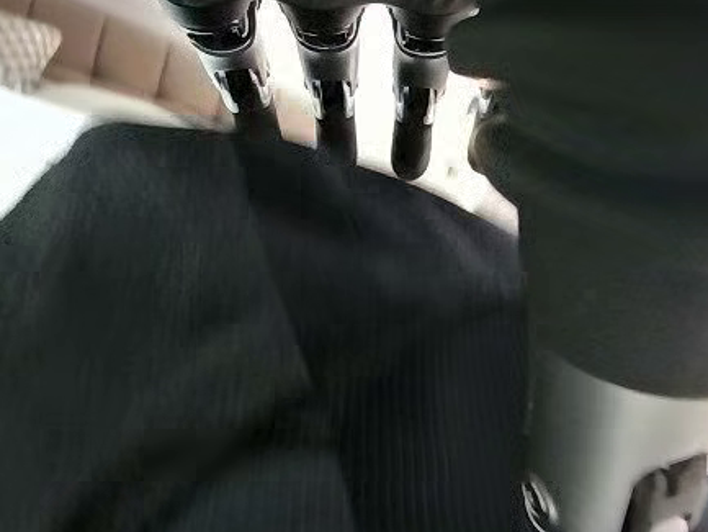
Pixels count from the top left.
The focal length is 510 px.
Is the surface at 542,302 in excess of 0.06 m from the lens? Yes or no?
Yes.

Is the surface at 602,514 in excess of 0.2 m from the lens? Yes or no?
No.

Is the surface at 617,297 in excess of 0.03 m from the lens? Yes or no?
Yes.

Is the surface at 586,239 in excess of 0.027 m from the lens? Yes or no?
Yes.

